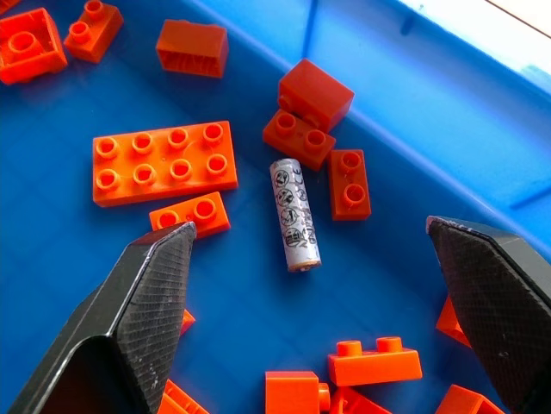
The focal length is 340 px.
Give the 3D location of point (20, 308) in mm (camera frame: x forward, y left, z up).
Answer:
(133, 99, -40)

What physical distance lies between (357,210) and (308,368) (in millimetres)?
66

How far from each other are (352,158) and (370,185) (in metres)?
0.01

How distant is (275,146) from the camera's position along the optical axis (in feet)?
0.52

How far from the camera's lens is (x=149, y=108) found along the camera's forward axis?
0.16 m

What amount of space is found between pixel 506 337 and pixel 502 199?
0.320 feet

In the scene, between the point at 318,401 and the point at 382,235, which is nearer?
the point at 318,401

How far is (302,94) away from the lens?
5.97 inches

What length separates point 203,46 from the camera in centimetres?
16.1

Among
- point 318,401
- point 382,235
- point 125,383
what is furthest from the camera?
point 382,235

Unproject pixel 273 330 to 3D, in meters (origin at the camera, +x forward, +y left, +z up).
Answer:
(0.134, -0.001, -0.049)

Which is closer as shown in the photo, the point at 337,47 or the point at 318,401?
the point at 318,401

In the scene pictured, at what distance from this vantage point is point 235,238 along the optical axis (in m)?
0.15

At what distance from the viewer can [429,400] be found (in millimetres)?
127

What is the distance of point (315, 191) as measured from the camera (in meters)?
0.15

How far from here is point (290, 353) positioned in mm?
132

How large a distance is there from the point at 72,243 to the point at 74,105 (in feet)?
0.23

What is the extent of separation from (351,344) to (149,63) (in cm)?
16.1

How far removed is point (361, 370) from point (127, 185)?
11.7cm

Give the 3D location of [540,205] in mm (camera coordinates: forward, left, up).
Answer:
(140, -113, 0)

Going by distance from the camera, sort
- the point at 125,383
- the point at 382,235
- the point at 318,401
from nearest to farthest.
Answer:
the point at 125,383 < the point at 318,401 < the point at 382,235

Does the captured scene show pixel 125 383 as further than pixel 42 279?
No

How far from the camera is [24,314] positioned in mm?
132
